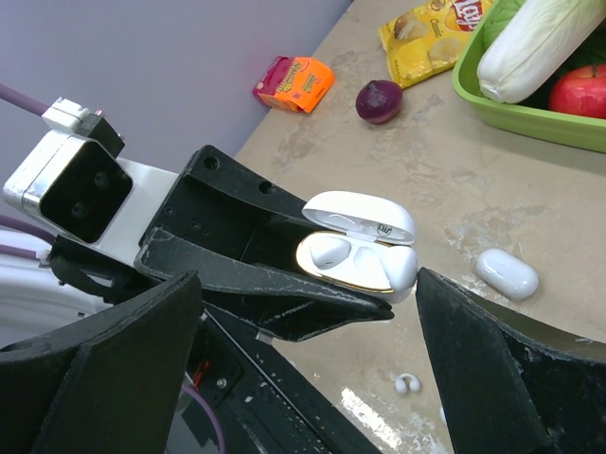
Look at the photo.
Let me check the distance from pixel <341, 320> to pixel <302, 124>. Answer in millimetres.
598 mm

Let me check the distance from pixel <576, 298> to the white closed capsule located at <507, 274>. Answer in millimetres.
68 mm

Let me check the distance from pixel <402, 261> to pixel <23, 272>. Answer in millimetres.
297 mm

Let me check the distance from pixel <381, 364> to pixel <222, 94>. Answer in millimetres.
609 mm

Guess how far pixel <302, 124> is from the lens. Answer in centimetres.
72.9 cm

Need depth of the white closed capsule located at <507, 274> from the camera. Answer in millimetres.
399 mm

